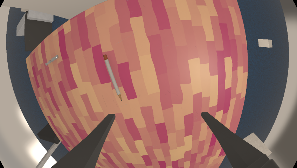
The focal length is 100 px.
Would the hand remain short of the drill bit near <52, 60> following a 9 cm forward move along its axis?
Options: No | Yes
Yes
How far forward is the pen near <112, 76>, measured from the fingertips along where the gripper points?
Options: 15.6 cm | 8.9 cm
15.6 cm
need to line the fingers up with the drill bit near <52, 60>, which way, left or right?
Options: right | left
left
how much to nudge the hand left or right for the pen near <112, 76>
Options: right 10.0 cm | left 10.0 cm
left 10.0 cm
